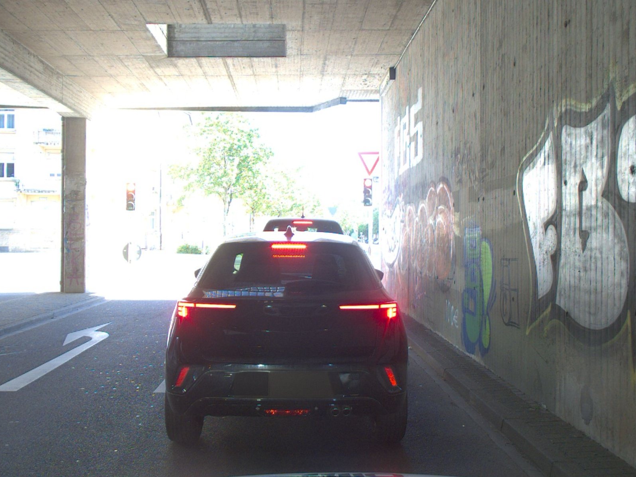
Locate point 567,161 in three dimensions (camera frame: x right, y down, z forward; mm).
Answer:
(2030, -602, 5229)

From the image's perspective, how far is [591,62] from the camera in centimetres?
478

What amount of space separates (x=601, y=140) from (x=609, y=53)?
0.58m

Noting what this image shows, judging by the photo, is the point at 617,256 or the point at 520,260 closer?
the point at 617,256

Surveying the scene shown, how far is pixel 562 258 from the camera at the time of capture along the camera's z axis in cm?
532

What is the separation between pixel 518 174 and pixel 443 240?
3170 millimetres

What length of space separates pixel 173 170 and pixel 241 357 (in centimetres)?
5352

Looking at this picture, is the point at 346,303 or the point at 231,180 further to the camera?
the point at 231,180

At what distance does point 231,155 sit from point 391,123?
4105 centimetres

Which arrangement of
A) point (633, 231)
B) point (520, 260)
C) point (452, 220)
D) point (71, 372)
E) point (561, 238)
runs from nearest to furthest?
1. point (633, 231)
2. point (561, 238)
3. point (520, 260)
4. point (71, 372)
5. point (452, 220)

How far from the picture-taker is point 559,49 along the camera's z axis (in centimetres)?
535

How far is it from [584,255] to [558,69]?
1542mm

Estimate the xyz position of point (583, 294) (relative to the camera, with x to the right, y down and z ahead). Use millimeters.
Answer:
(2042, 411, 4941)

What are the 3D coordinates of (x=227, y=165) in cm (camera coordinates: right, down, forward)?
(-823, -631, 5848)

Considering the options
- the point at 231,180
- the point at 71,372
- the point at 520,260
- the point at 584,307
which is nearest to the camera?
the point at 584,307

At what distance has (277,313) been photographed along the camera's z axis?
14.2 feet

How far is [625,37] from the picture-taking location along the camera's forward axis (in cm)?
431

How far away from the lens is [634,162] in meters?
4.21

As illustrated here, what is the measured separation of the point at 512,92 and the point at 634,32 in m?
2.33

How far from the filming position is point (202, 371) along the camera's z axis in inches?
172

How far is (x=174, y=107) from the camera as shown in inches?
684

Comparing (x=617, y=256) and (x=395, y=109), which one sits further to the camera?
(x=395, y=109)

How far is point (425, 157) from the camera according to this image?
421 inches
